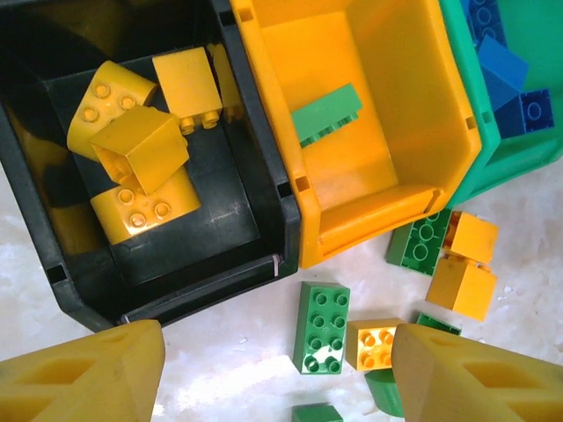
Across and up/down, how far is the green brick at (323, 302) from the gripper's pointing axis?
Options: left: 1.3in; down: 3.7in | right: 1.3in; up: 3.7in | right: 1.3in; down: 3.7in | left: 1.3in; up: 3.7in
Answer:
right: 1.3in; down: 3.7in
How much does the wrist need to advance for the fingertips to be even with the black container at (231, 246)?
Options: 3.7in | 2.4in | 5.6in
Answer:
5.6in
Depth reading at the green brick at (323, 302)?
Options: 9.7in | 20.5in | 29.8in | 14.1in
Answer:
9.7in
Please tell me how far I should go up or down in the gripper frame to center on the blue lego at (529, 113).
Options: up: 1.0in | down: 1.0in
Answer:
up: 1.0in
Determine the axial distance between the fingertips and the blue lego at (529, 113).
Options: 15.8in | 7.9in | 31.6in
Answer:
7.9in
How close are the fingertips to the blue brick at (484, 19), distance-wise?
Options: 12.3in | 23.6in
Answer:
12.3in
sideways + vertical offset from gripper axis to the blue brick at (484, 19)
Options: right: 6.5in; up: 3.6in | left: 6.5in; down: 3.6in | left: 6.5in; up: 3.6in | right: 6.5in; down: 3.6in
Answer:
right: 6.5in; up: 3.6in
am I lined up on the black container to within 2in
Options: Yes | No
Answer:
No
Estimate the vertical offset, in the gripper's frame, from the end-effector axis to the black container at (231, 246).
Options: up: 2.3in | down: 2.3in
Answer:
down: 2.3in
